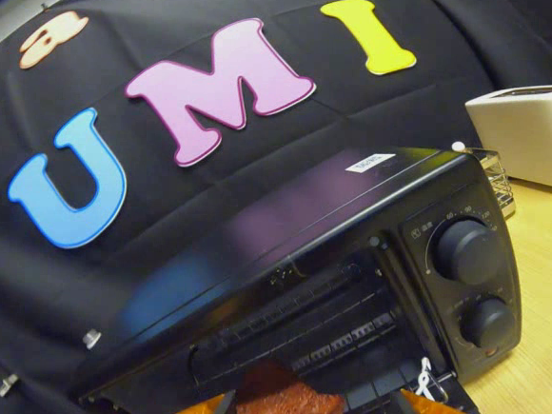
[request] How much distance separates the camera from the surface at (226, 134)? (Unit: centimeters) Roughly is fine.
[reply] Approximately 68 cm.
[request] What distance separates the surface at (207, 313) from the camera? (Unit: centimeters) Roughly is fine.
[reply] About 14 cm from the camera.
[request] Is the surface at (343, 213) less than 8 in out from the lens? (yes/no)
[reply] Yes
